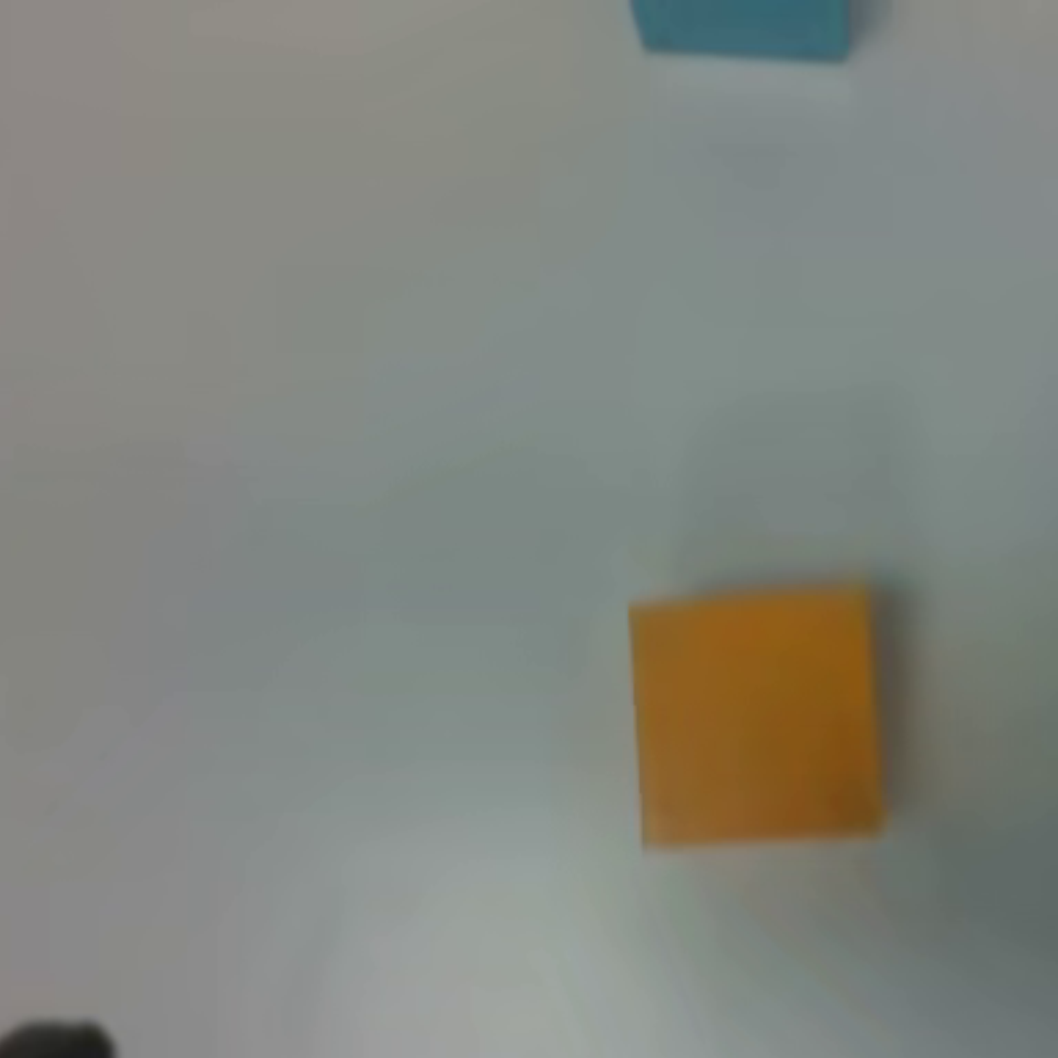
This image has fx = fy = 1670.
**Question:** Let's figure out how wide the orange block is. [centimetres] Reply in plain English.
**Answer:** About 3.9 cm across.

